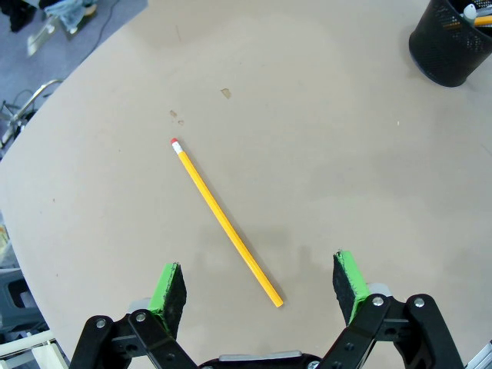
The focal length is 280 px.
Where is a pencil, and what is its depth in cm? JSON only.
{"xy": [225, 222], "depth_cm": 24.6}
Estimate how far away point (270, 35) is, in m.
0.263
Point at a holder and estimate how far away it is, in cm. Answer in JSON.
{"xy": [453, 43], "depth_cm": 16.7}
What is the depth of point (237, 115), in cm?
26.0
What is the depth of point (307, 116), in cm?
24.9
